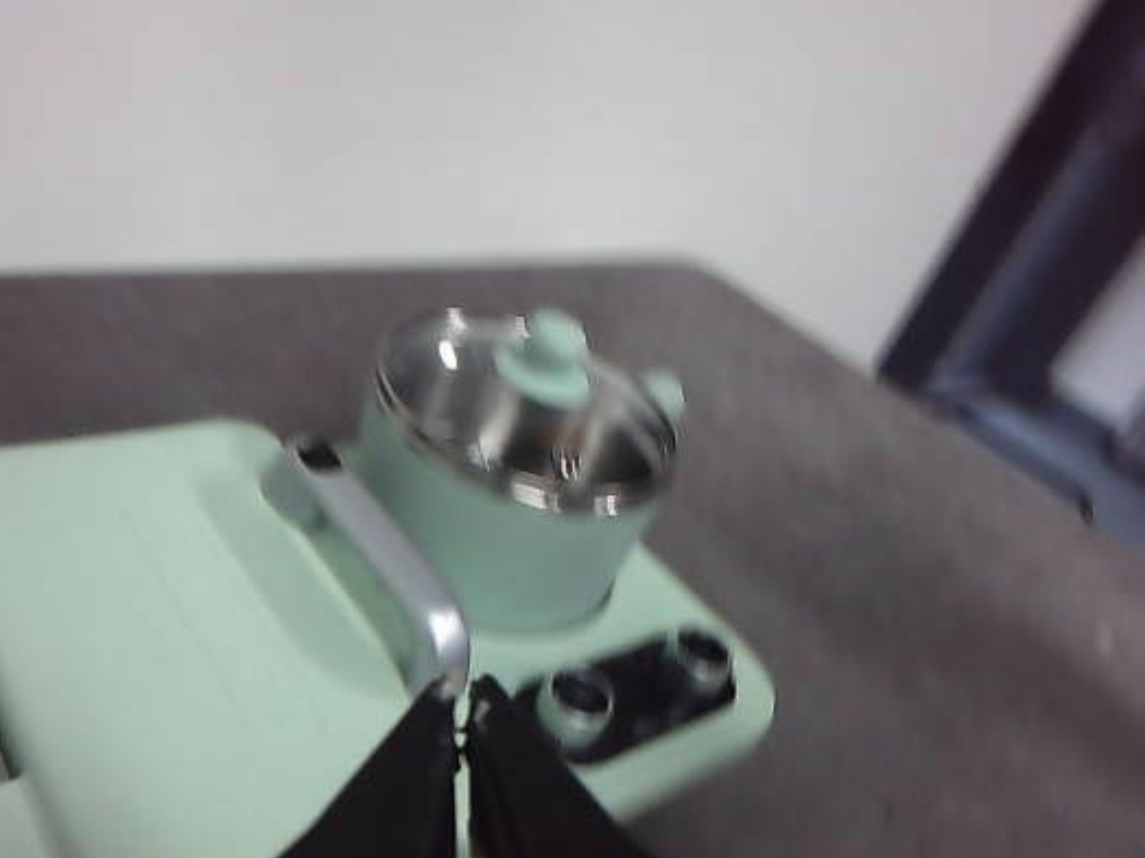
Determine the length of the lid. ~15.6cm
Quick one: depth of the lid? ~47.7cm
